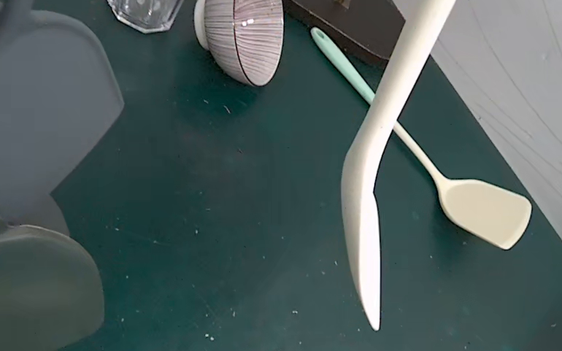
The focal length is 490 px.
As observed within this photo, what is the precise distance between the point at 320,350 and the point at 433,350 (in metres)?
0.117

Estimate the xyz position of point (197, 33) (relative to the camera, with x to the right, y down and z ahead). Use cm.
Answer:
(-7.6, -12.4, 46.4)

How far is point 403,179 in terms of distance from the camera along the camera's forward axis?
521 mm

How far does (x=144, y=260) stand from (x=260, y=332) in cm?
10.0

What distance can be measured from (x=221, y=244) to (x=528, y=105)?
0.465 m

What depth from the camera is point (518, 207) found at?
0.514 m

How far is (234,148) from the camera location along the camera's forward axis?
0.442 metres

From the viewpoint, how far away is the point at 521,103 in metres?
0.638

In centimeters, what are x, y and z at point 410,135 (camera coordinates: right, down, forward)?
(15.1, -4.4, 56.0)

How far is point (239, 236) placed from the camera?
40.3 centimetres

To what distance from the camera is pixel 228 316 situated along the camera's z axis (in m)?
0.367

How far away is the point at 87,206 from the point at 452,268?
0.347m

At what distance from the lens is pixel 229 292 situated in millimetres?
376

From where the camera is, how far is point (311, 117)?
50.4cm

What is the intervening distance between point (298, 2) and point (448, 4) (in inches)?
16.05

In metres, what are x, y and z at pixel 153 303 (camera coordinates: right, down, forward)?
(-0.088, 0.084, 0.348)

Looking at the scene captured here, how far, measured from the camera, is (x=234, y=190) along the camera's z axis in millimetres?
421
